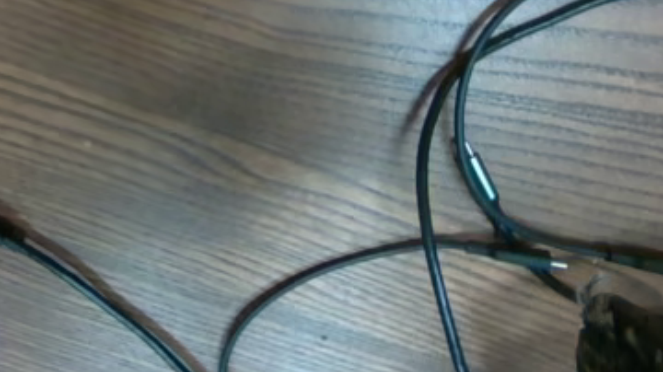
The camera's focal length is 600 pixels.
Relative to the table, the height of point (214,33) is 0.0 centimetres.
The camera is 25.2 centimetres above the table.
